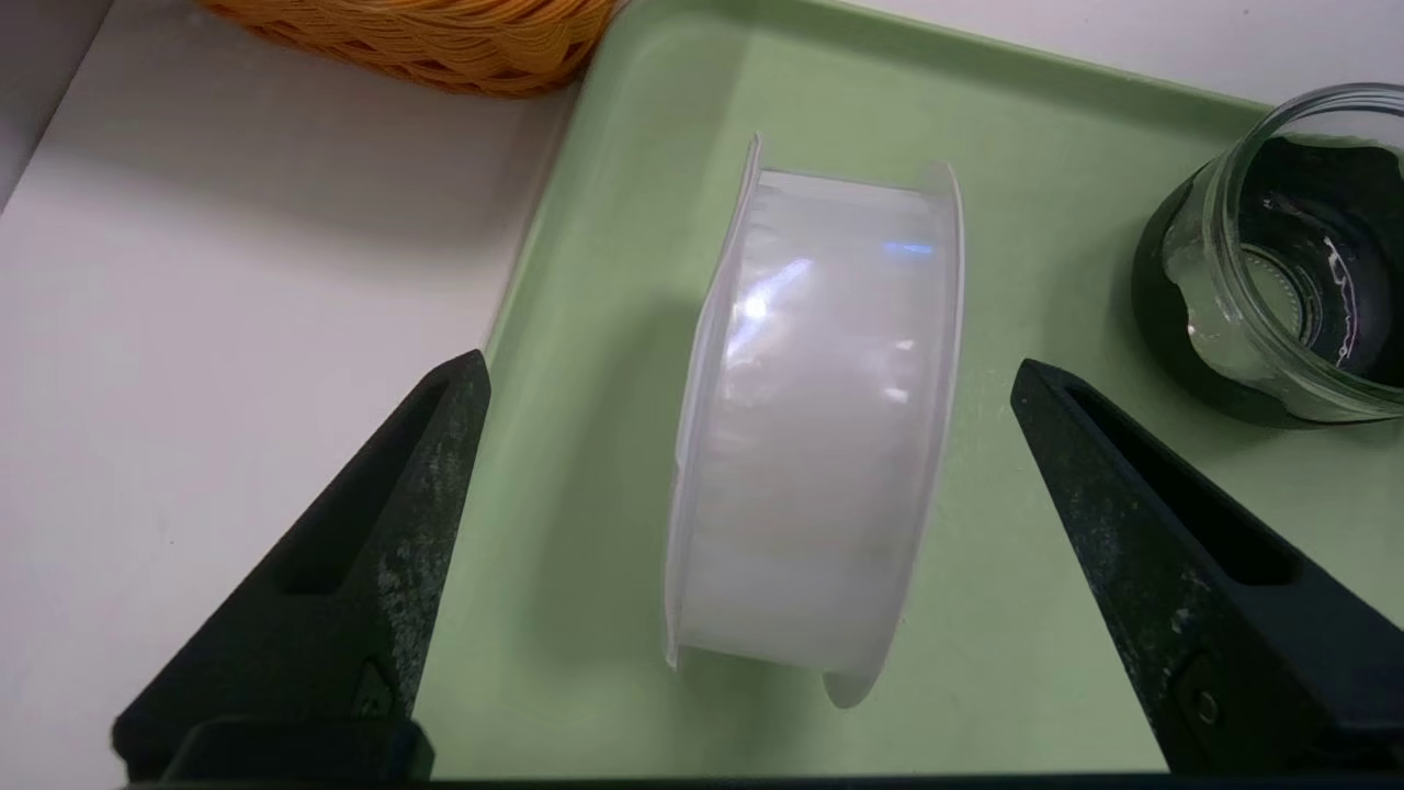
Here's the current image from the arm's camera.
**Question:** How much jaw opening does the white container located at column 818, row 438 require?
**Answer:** That'd be about 0.037 m.

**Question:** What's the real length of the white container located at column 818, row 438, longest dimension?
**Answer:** That's around 0.082 m.

